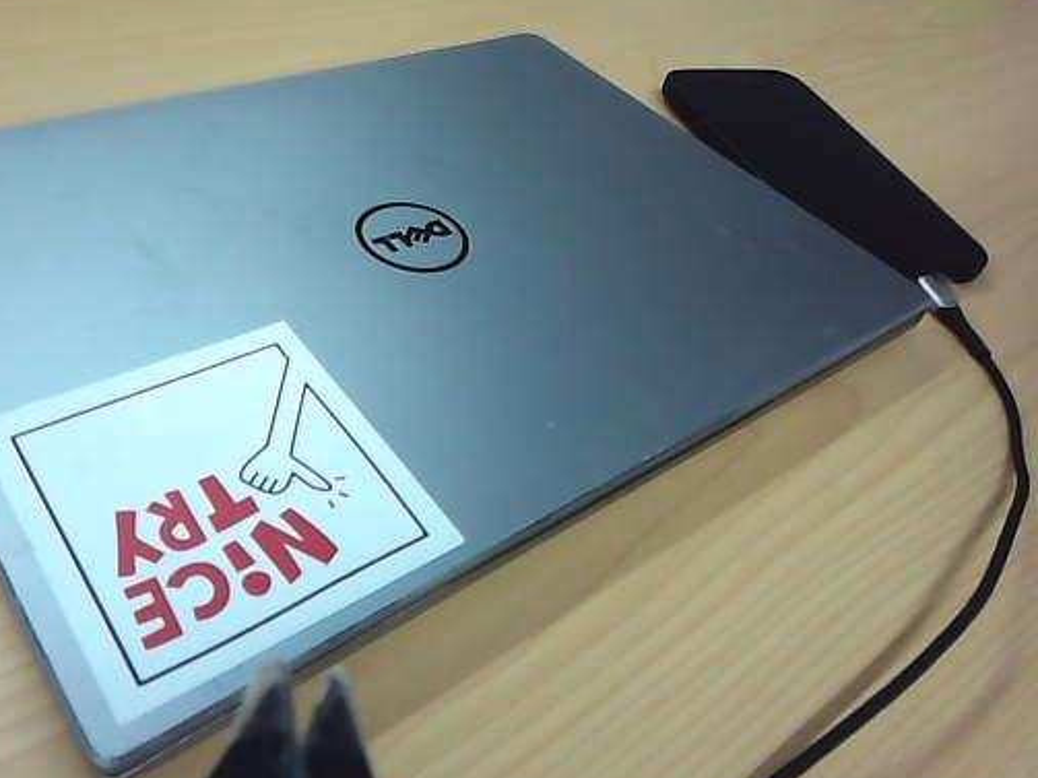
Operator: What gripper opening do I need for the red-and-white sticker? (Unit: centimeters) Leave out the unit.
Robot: 8.8
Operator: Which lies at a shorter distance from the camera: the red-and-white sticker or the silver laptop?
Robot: red-and-white sticker
